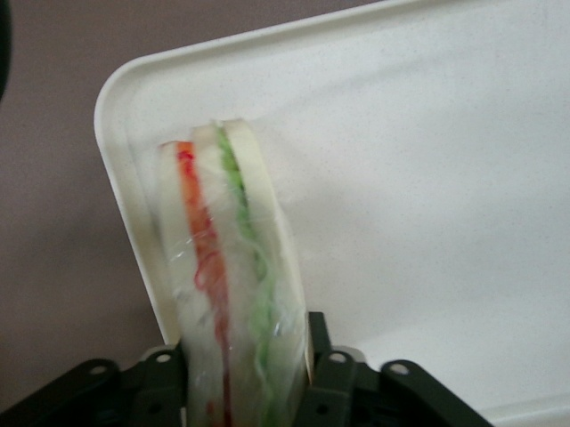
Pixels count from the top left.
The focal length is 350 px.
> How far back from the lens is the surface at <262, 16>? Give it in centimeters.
17.1
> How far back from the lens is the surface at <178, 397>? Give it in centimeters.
9.1
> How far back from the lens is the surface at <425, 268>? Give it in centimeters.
20.1
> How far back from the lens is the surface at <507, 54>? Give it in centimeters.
17.6
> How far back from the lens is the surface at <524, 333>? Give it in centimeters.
21.3
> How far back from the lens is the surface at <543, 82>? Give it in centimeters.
18.0
